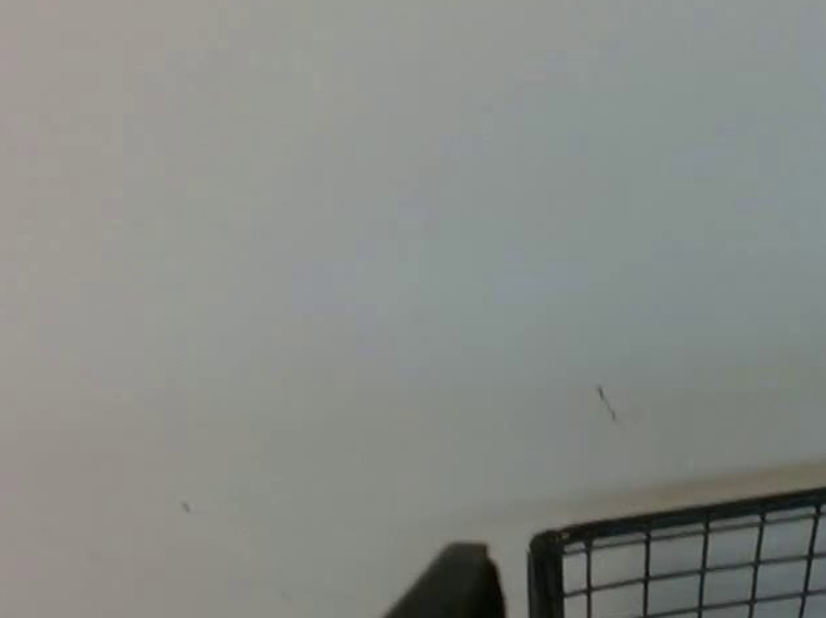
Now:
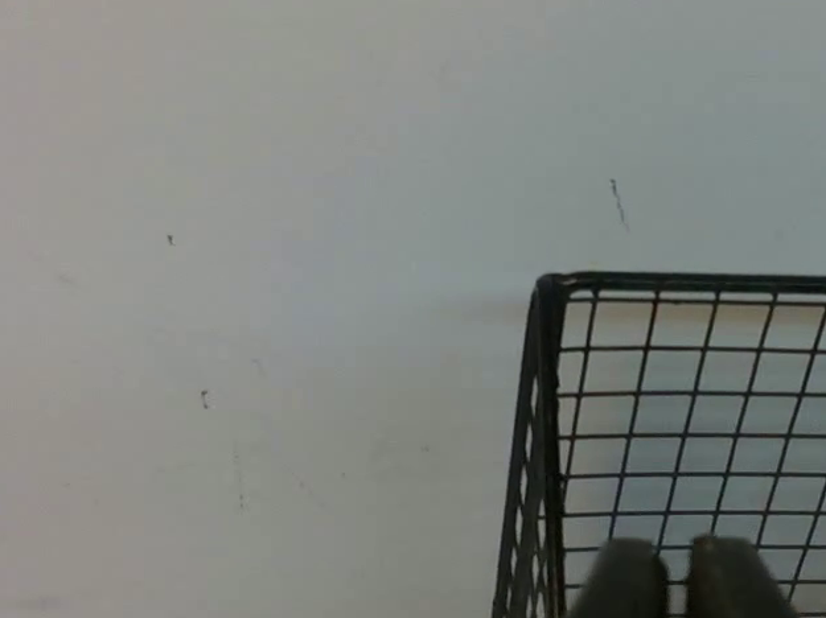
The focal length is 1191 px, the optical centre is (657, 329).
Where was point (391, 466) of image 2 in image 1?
out of view
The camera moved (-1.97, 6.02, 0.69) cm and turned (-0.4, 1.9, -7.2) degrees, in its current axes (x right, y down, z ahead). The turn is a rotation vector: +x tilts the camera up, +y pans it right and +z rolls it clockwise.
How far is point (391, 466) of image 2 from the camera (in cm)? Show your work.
Match in image 1: out of view, so can't triangulate
Depth by eye: about 33.6 cm
